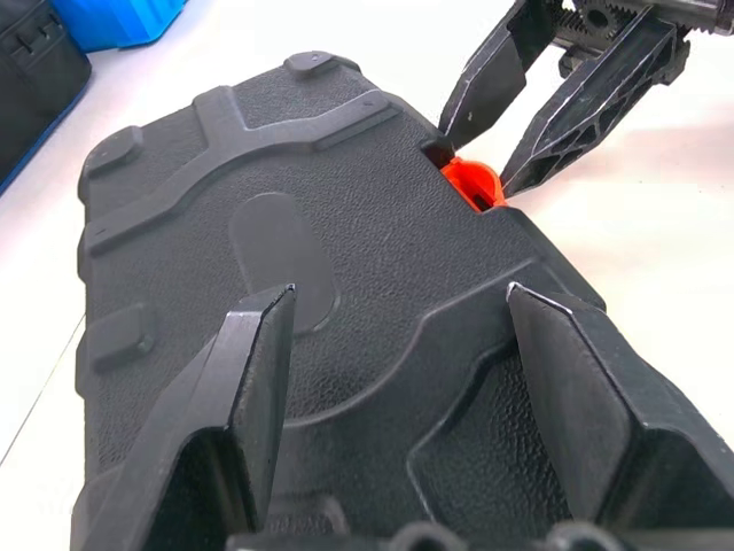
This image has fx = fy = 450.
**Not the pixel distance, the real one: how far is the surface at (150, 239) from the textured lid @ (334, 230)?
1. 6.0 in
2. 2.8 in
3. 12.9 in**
2

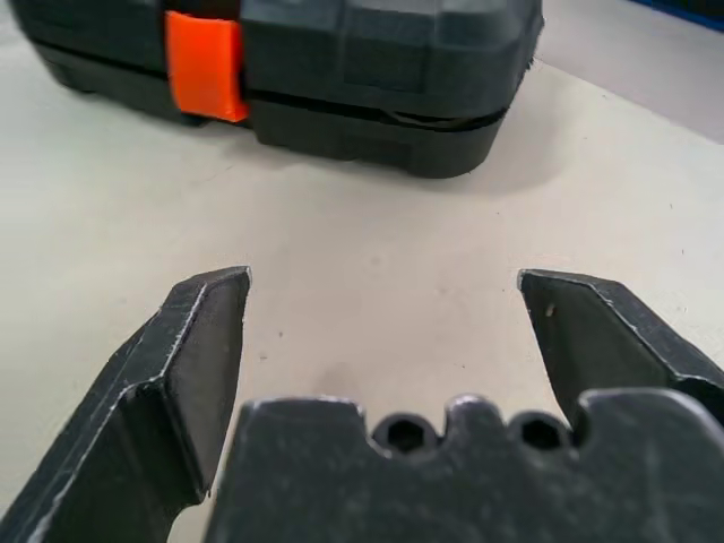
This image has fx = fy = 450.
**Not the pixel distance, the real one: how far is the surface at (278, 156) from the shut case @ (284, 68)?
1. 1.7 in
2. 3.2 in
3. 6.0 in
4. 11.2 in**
1

